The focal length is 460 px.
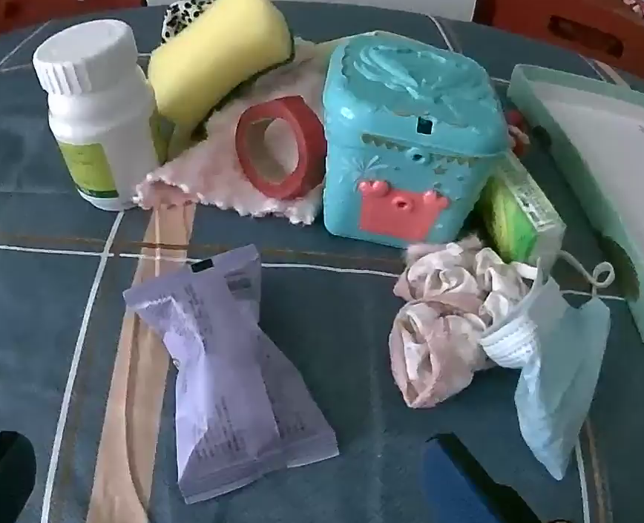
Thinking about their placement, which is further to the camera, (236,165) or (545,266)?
(236,165)

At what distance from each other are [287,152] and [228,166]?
0.116ft

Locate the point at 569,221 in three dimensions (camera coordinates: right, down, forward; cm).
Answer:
(16.5, -2.9, 26.9)

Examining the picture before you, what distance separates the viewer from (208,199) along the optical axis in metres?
0.24

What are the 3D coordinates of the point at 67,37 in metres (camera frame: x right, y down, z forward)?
(-0.121, -0.119, 0.185)

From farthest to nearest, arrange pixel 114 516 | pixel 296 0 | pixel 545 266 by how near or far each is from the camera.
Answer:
pixel 296 0 → pixel 545 266 → pixel 114 516

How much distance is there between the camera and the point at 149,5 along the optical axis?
485 millimetres

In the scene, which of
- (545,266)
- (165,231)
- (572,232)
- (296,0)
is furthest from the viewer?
(296,0)

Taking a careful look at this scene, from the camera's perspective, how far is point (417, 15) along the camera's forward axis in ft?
1.48

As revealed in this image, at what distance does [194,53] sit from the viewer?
26.0cm

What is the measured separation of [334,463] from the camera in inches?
6.71

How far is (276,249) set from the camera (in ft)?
0.77

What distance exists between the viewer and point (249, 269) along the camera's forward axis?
19.6cm

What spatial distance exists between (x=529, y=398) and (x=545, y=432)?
0.02m

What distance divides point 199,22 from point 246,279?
18.8 centimetres

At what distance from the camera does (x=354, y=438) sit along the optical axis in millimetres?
178

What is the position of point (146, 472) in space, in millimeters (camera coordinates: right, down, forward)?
(-68, 85, 160)

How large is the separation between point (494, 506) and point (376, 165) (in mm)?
148

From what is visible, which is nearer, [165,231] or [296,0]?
[165,231]

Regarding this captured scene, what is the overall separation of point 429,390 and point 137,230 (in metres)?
0.17

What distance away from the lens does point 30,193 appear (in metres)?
0.25

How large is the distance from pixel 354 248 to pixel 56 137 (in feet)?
0.55

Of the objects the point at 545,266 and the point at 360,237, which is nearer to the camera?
the point at 545,266
